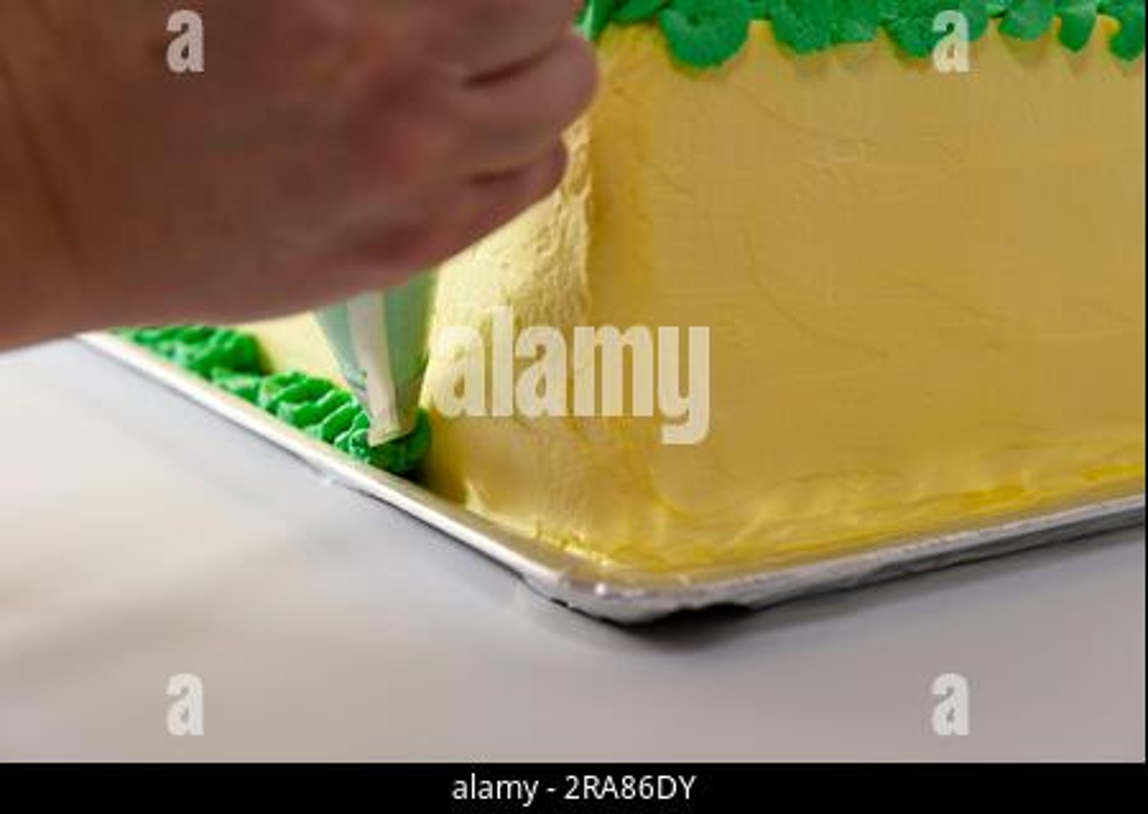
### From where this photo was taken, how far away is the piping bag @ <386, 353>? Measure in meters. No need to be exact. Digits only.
0.58

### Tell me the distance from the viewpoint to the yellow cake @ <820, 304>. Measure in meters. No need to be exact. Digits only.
0.57

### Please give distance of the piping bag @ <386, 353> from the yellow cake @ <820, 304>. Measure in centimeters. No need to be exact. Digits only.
10

